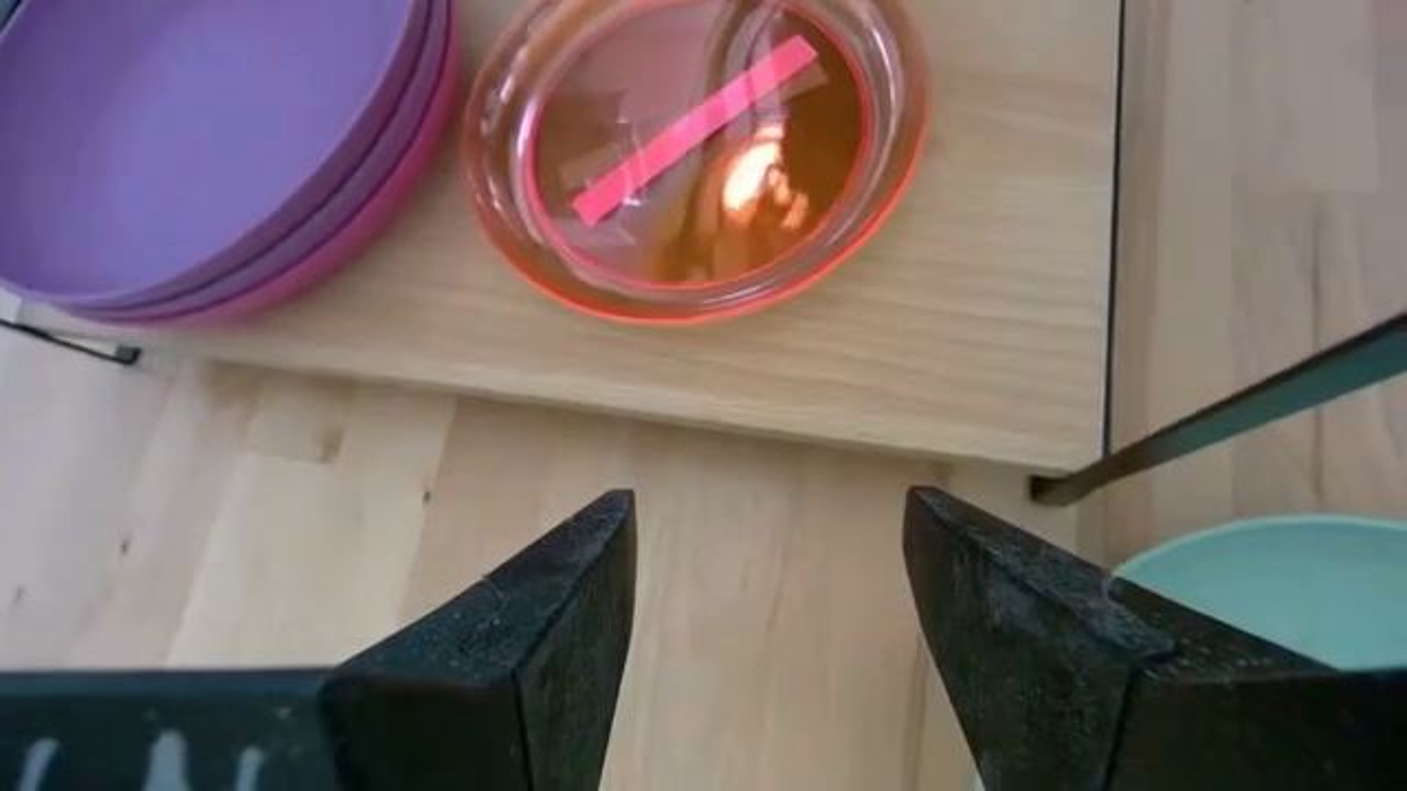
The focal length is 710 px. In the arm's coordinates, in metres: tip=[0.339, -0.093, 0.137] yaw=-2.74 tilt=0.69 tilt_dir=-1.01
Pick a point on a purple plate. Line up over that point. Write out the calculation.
Purple plate: at (198, 108)
Spot straight below the gripper: (795, 591)
Offset right in the picture ≈ -0.230 m
Offset up in the picture ≈ 0.187 m
Picture right, in the arm's axes = (cos(yaw), sin(yaw)) = (cos(-2.74), sin(-2.74)) = (-0.920, -0.391)
Picture up, in the arm's axes = (-sin(yaw), cos(yaw)) = (0.391, -0.920)
Move = offset right × picture right + offset up × picture up = -0.230 × (-0.920, -0.391) + 0.187 × (0.391, -0.920) = (0.285, -0.082) m
Target = tip + move = (0.339, -0.093) + (0.285, -0.082) = (0.624, -0.175) m
Length of the move = √(0.285² + (-0.082)²) = 0.297 m
Lined up before the move (within 0.02 m)? 0.297 ≥ 0.02, so no
